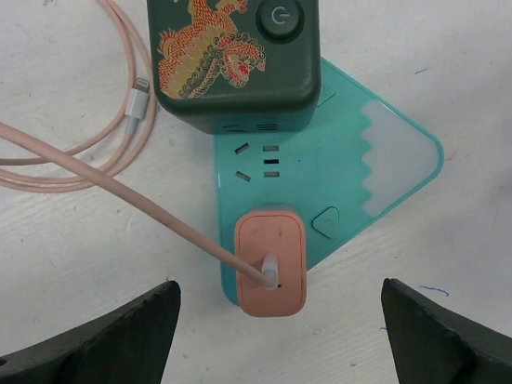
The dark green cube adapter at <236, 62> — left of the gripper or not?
yes
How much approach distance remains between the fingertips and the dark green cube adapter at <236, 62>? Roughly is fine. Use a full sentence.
The gripper's remaining advance to be level with the dark green cube adapter at <236, 62> is 4 centimetres.
